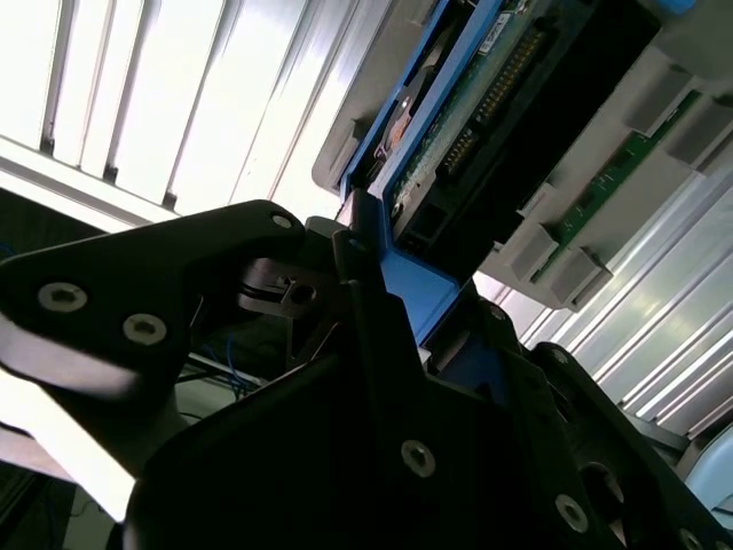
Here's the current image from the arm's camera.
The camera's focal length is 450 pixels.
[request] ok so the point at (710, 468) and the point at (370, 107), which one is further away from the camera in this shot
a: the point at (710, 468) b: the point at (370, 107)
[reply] a
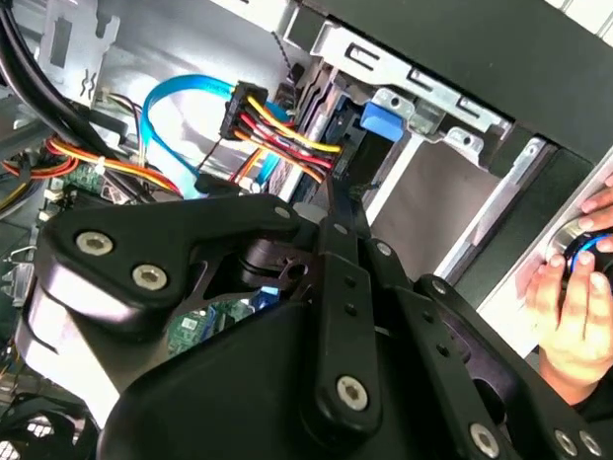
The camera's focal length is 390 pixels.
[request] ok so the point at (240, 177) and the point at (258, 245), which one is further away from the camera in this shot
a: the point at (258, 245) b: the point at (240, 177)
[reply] b
